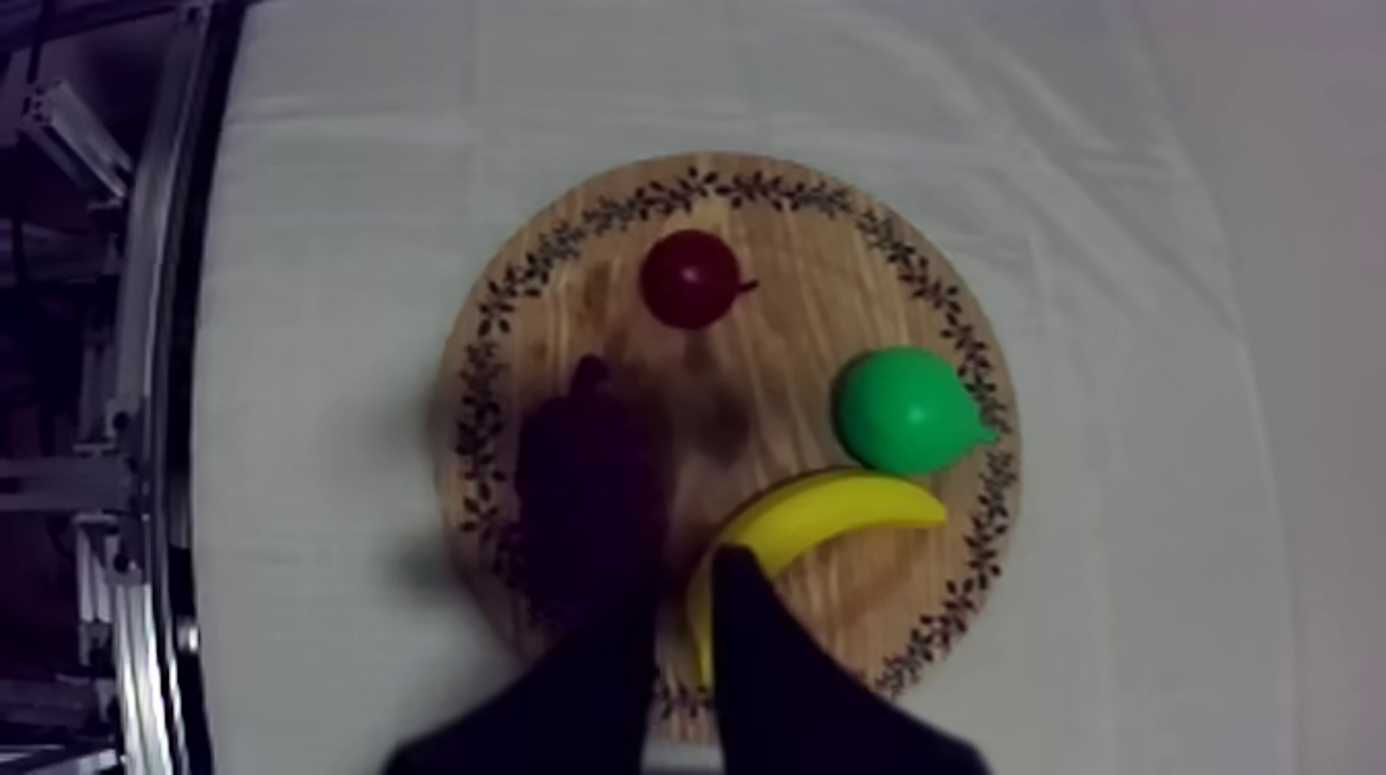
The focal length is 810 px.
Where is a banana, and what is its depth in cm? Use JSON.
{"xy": [840, 501], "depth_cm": 36.2}
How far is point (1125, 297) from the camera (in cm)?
46.9
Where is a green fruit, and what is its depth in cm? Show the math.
Location: (906, 415)
Edge pixels: (871, 353), (935, 469)
Apparent span = √((935 − 871)² + (469 − 353)²) = 132 px
Actual span ≈ 6.2 cm
Distance = focal length × actual span / apparent span = 810 × 6.2 / 132 = 38.0 cm
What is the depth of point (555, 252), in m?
0.389
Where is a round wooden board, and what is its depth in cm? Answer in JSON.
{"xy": [863, 291], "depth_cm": 42.5}
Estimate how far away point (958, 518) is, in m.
0.402
